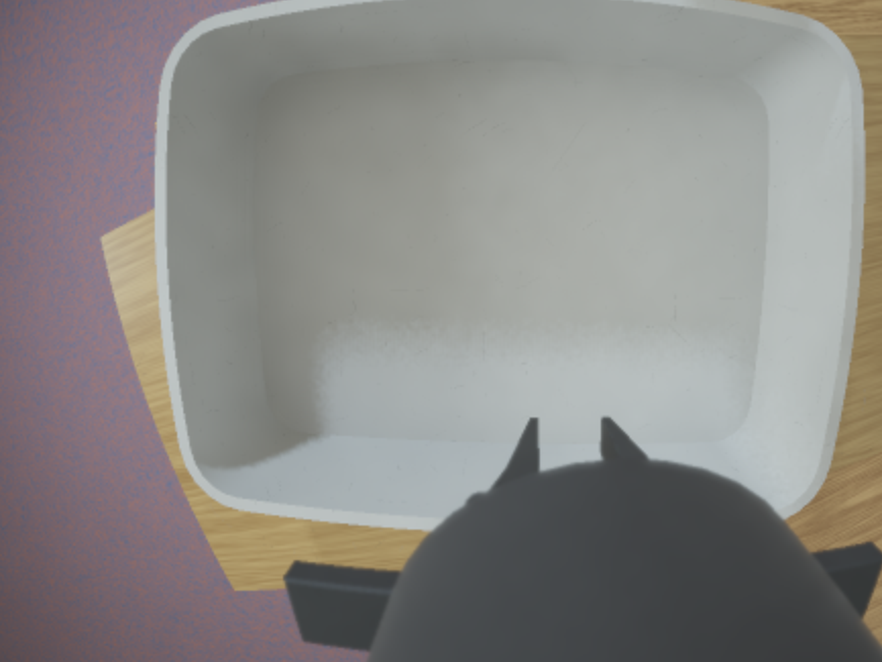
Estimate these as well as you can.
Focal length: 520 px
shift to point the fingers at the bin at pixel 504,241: left 26mm; up 53mm
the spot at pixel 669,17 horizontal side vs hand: right
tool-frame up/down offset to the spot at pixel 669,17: up 147mm
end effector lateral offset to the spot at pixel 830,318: right 117mm
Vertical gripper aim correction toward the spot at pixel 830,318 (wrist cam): up
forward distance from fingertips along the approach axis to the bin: 125mm
